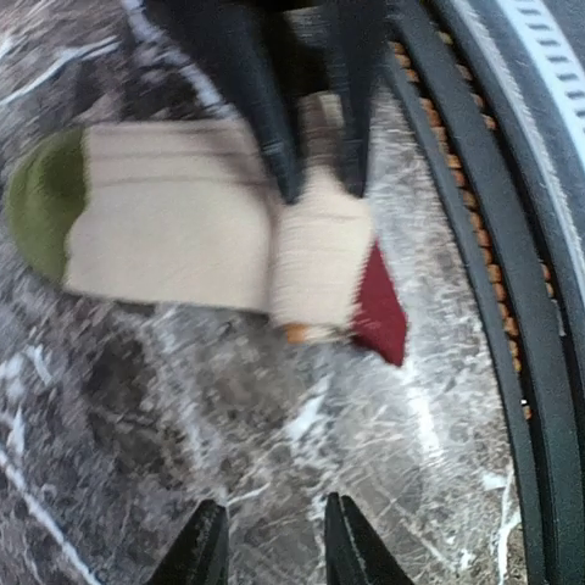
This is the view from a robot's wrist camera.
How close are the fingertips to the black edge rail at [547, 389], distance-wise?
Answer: roughly 14.1 cm
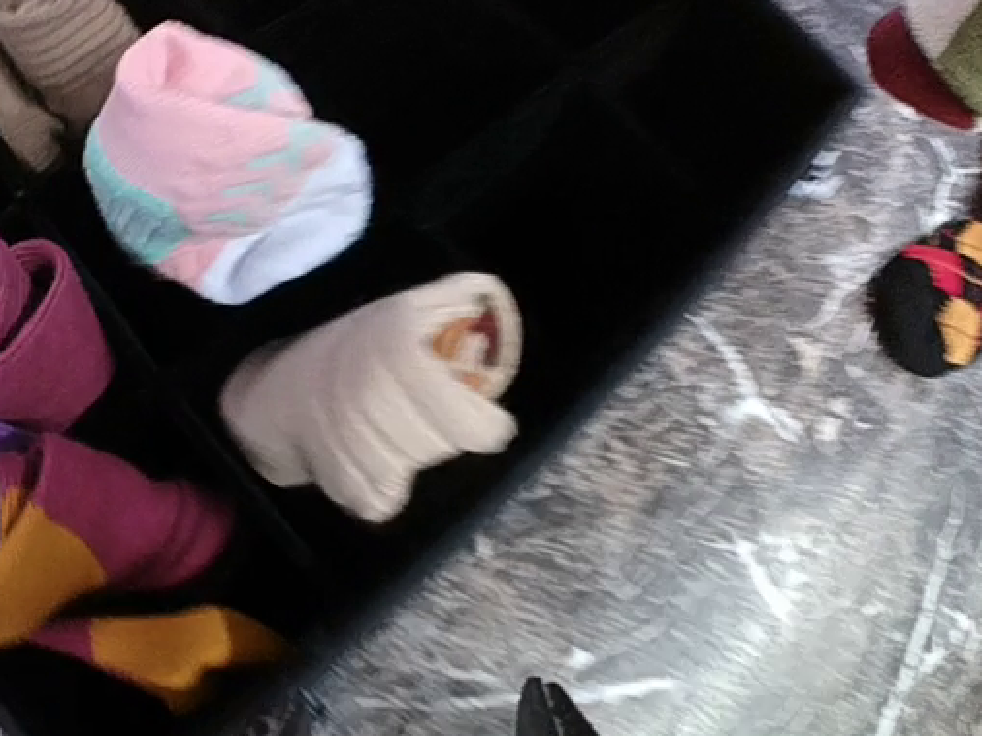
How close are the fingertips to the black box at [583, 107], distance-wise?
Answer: roughly 19.7 cm
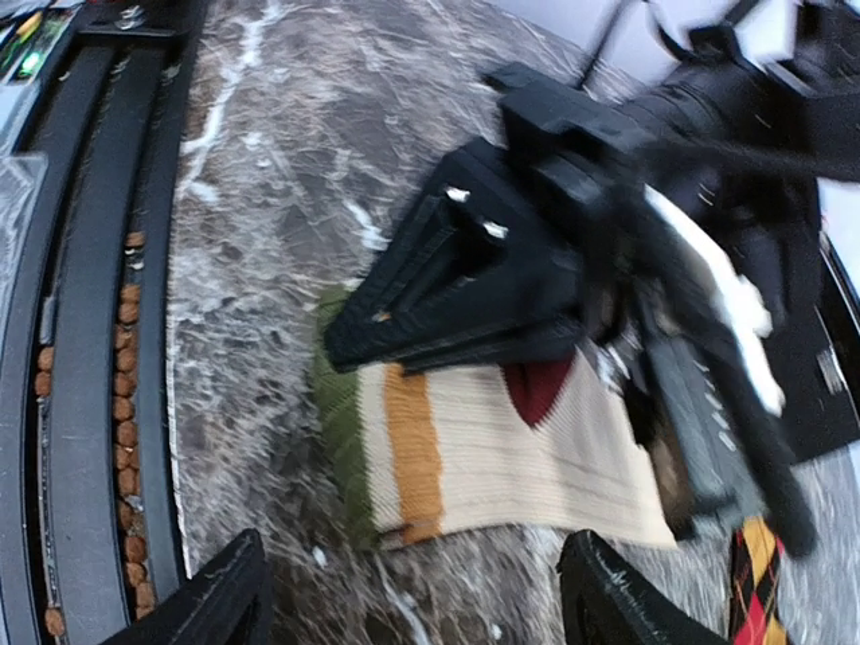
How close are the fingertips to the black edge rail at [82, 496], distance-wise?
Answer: roughly 9.9 cm
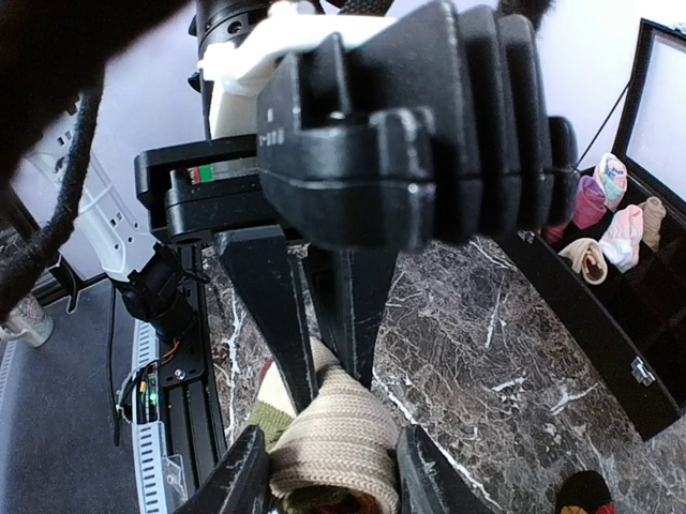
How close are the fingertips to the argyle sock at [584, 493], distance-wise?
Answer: roughly 33.4 cm
